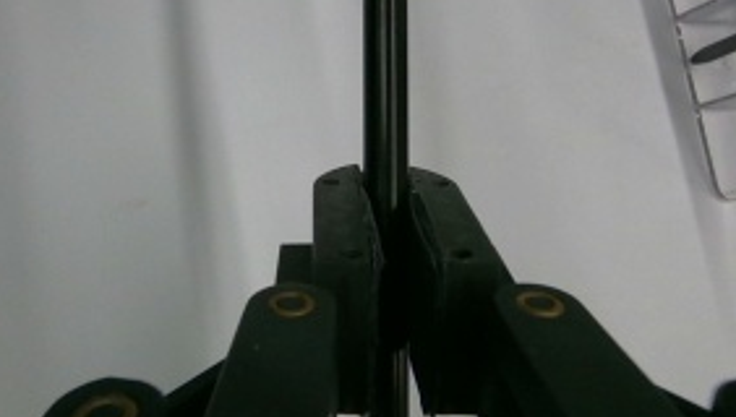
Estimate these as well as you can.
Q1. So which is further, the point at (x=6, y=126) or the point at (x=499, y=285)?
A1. The point at (x=6, y=126)

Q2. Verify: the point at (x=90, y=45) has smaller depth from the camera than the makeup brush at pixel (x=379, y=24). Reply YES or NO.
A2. NO

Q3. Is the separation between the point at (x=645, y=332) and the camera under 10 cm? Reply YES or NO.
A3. NO

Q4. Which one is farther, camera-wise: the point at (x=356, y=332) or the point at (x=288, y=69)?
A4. The point at (x=288, y=69)

